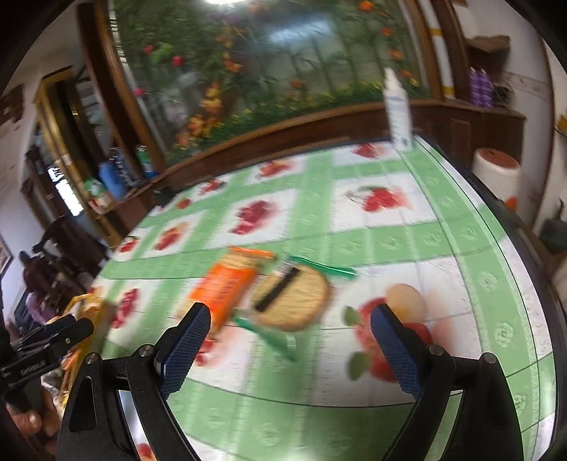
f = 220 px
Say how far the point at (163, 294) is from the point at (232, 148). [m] 1.088 m.
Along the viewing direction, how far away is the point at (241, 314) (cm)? 20.3 cm.
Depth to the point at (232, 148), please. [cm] 115.8 cm.
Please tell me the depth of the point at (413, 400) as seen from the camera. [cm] 10.7 cm.
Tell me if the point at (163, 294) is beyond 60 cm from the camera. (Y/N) N.
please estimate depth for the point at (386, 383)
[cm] 12.6 cm.
